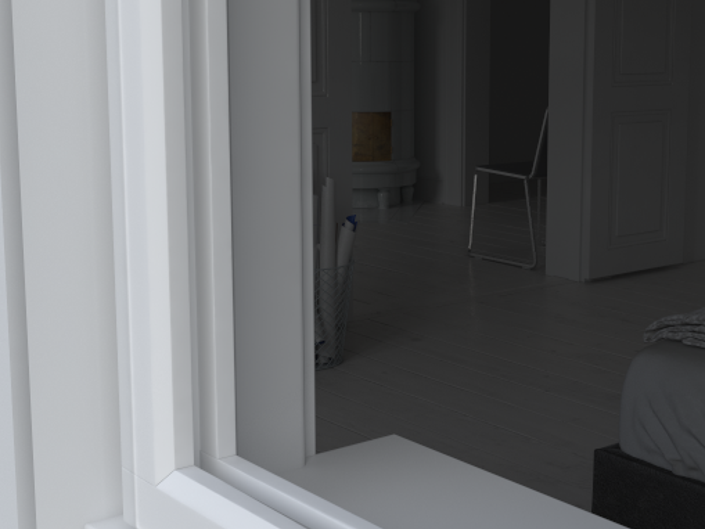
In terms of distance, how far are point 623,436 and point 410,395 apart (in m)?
1.55

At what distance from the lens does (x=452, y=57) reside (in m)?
7.92

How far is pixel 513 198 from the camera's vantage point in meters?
8.41

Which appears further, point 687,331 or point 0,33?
point 687,331

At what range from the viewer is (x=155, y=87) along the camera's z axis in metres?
0.64

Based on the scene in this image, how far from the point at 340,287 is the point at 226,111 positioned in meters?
3.59

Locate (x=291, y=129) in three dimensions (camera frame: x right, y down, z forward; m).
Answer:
(-0.04, -0.09, 0.78)

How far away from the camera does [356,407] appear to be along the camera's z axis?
3.71 metres

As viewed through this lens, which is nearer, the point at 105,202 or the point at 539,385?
the point at 105,202

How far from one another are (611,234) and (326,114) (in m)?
1.70

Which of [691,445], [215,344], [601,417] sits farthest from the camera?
[601,417]

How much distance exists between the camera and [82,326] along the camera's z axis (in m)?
0.72

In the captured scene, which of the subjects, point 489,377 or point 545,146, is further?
point 545,146

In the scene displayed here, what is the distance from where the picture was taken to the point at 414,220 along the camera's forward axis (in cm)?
742

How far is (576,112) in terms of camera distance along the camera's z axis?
543 centimetres

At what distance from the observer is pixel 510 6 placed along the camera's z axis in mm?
9104

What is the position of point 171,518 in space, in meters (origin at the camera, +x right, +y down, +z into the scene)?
(-0.10, 0.14, 0.67)

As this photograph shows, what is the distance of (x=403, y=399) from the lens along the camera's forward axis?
379cm

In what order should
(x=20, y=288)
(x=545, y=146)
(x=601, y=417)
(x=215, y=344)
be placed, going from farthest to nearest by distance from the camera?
(x=545, y=146) > (x=601, y=417) > (x=20, y=288) > (x=215, y=344)

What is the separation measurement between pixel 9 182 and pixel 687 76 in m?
5.36

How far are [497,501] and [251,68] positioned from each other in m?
0.31

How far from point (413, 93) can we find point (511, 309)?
3263 millimetres

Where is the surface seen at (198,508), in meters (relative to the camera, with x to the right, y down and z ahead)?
(-0.08, 0.13, 0.64)
